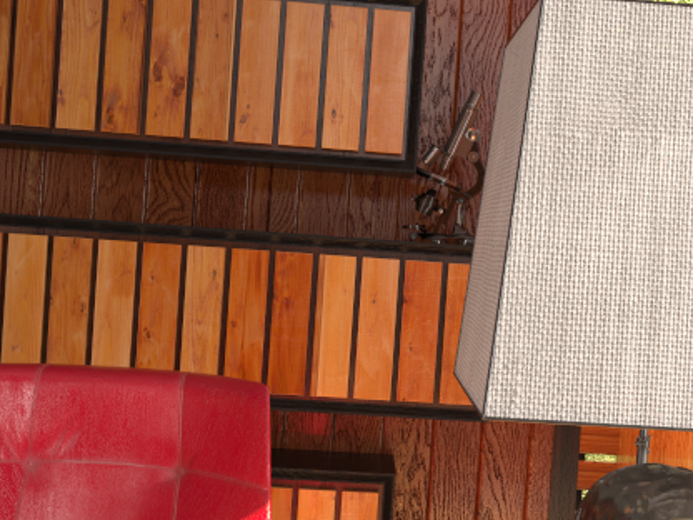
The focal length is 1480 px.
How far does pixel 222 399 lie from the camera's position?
2.45 meters

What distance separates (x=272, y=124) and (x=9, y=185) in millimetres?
715

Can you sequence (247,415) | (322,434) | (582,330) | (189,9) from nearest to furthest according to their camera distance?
(582,330) → (247,415) → (189,9) → (322,434)

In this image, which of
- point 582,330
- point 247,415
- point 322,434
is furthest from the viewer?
point 322,434

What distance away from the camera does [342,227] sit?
3.56 meters

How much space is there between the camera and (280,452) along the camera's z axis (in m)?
3.50

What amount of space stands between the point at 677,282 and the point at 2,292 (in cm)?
254

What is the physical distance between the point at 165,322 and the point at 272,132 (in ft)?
1.54

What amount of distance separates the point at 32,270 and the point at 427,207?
86 cm

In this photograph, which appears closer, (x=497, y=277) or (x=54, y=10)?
(x=497, y=277)

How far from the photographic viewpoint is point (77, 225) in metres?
3.28

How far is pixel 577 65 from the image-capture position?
3.08 ft

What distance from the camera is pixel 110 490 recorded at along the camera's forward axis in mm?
2517

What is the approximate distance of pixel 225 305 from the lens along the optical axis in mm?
3279

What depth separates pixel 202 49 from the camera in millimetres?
3245

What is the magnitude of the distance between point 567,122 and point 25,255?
2.46 meters

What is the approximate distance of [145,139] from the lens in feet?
10.8

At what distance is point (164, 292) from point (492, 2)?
105 centimetres

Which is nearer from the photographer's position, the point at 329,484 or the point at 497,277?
the point at 497,277

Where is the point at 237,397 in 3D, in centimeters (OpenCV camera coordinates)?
(-17, 22, 243)

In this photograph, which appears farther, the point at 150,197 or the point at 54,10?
the point at 150,197

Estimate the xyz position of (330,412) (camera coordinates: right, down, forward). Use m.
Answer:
(-0.03, 0.34, 3.27)

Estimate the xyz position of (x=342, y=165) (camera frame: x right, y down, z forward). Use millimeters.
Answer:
(-7, -206, 3262)
